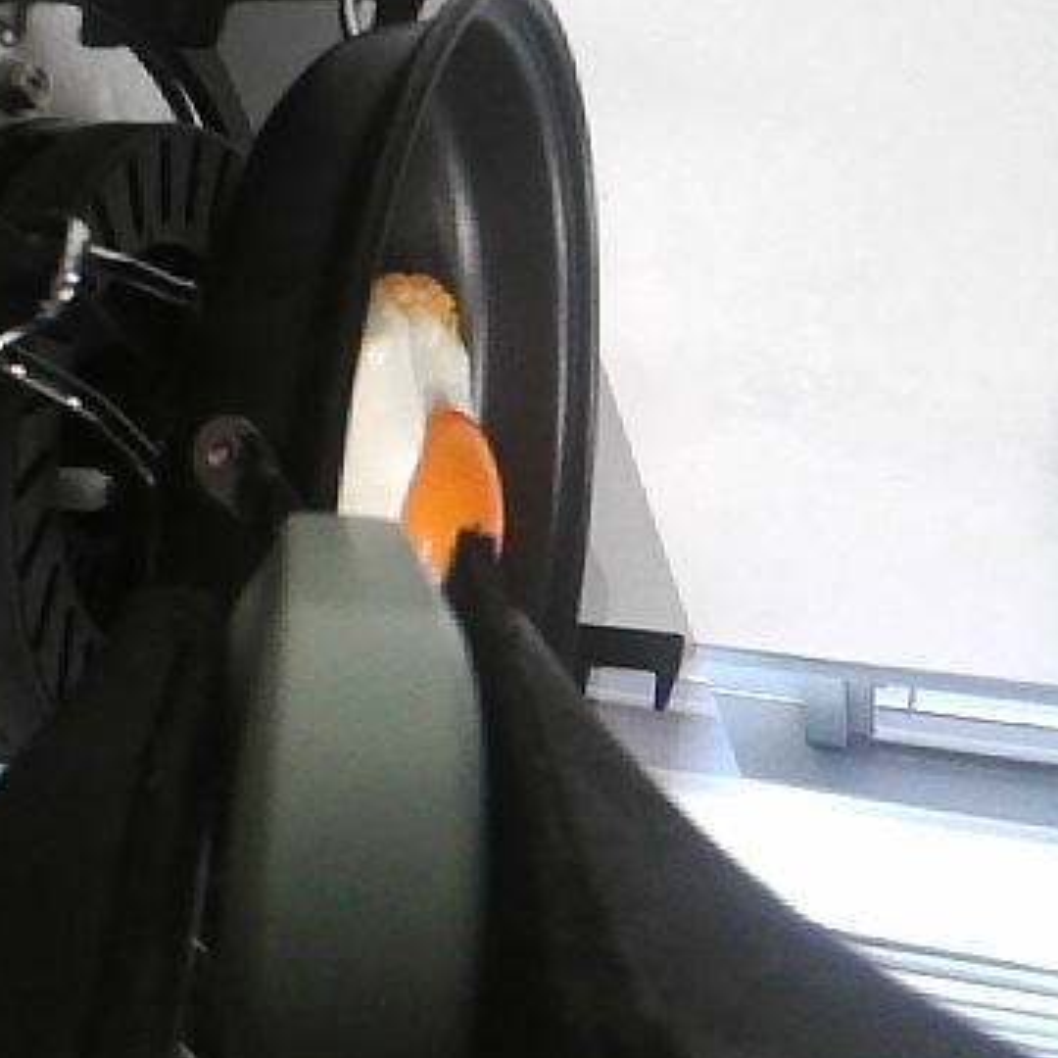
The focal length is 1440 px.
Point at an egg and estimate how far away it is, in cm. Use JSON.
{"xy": [409, 371], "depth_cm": 24.2}
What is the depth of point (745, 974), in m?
0.067
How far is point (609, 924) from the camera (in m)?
0.072
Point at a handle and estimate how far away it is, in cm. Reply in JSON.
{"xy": [333, 824], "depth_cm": 9.1}
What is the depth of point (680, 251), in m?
0.659
